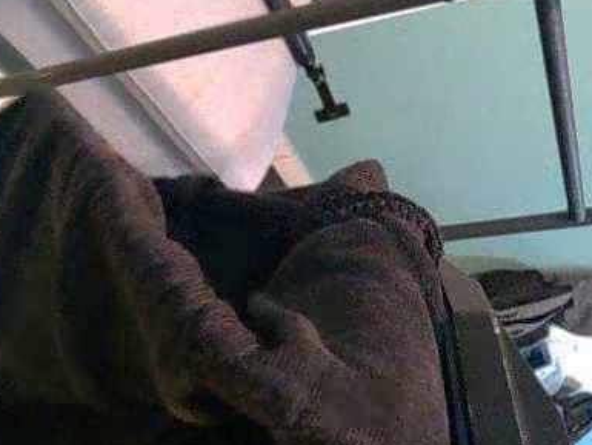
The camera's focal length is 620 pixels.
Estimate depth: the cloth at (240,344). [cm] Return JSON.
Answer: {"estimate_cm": 7.3}
